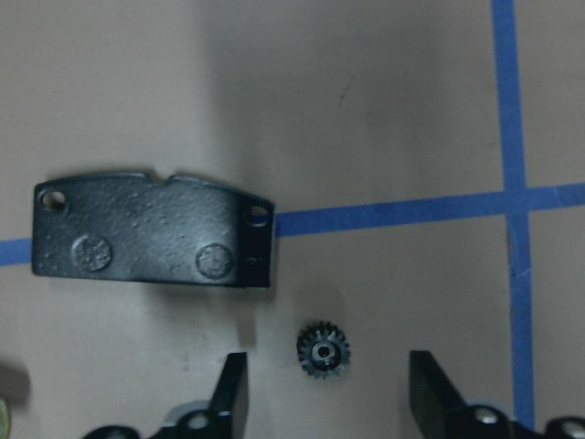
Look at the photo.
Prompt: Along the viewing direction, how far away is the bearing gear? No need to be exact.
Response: 18 centimeters.

